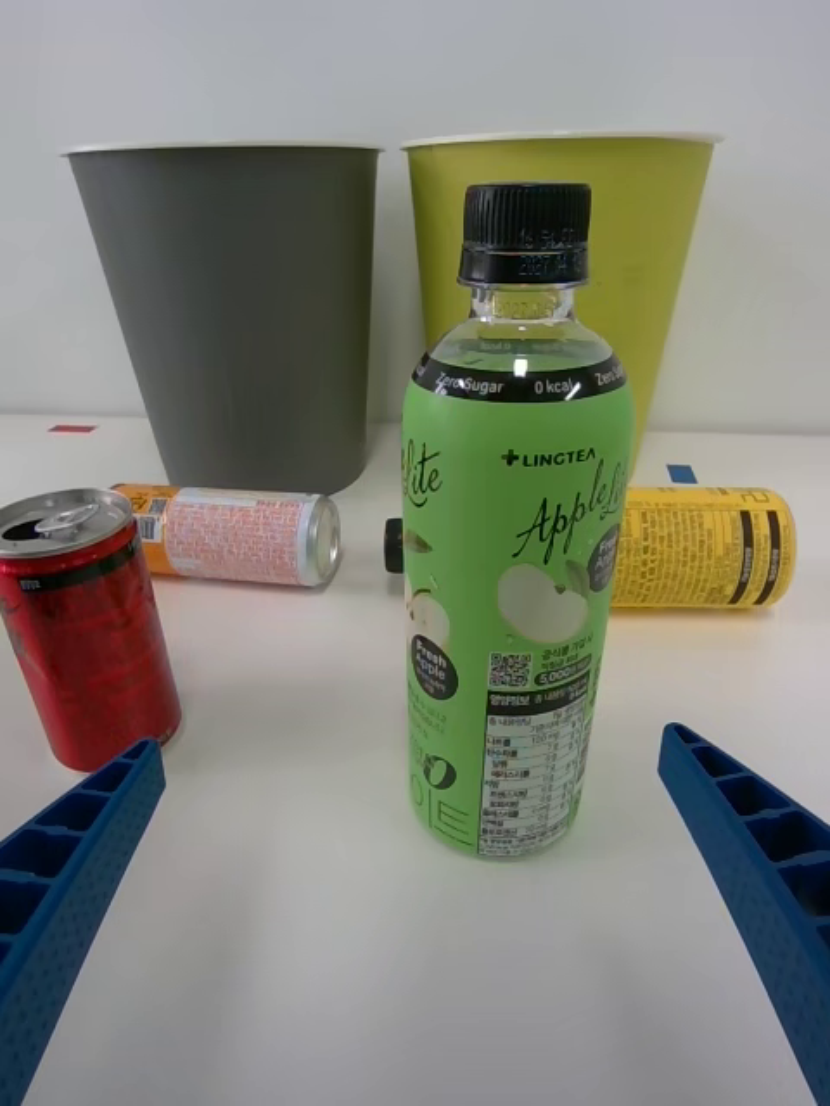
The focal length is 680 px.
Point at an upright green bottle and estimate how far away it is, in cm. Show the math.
Pixel: (505, 571)
Endpoints: (402, 520), (621, 520)
Span in pixels = 621 − 402 = 219 px
True span ≈ 5.9 cm
Depth = focal length × true span / span in pixels = 680 × 5.9 / 219 = 18.3 cm
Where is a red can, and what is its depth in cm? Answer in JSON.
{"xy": [83, 631], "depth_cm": 23.6}
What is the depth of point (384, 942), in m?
0.213
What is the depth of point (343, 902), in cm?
22.4
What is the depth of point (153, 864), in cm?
23.8
